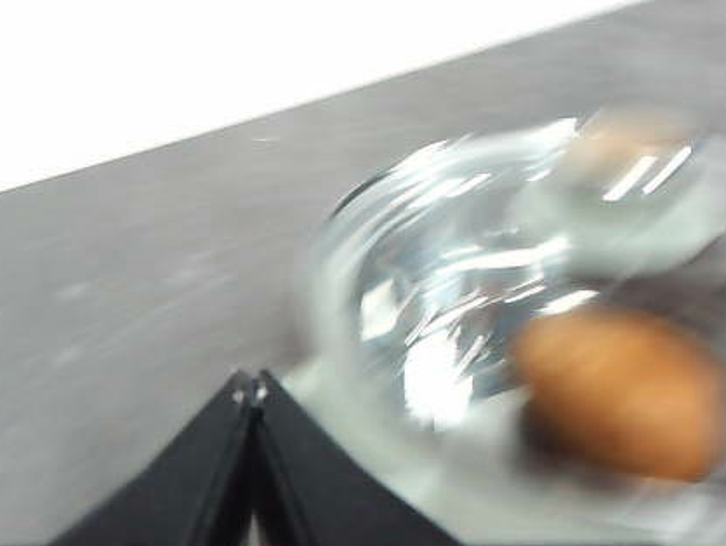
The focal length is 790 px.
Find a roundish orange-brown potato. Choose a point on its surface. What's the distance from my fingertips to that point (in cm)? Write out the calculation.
Where the fingertips would meet: pixel (250, 396), depth ≈ 13.3 cm
Roundish orange-brown potato: pixel (626, 388), depth ≈ 30.7 cm
Ahead = object depth - fingertip depth = 30.7 - 13.3 = 17.4 cm
Right of the fingertips ≈ 14.5 cm
Down from the fingertips ≈ 3.2 cm
Distance = sqrt(ahead^2 + right^2 + down^2) = sqrt(17.4^2 + 14.5^2 + 3.2^2) = 22.9 cm
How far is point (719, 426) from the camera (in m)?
0.36
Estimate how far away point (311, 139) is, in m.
0.76
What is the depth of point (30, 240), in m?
0.67
